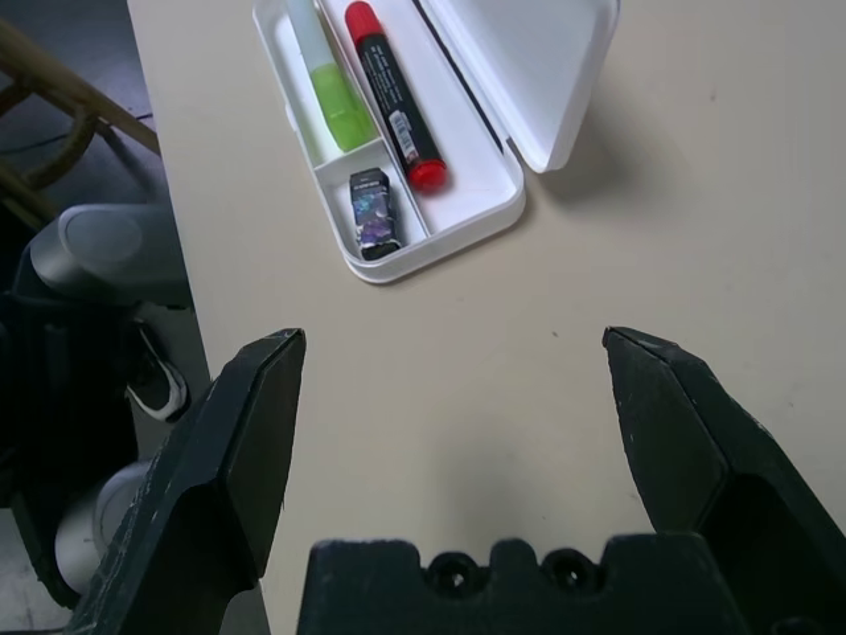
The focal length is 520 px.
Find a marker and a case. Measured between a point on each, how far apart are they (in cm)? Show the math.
Marker: at (424, 166), depth ≈ 23.2 cm
Case: at (500, 72), depth ≈ 23.0 cm
Gap across the image ≈ 5.3 cm
Depth gap = 23.2 - 23.0 = 0.2 cm
Total distance = √(gap across the image² + depth gap²) = √(5.3² + 0.2²) = 5.3 cm
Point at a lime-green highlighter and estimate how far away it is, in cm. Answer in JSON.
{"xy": [345, 113], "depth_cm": 24.6}
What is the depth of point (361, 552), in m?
0.063
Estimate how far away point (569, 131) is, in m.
0.192
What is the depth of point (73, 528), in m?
0.329
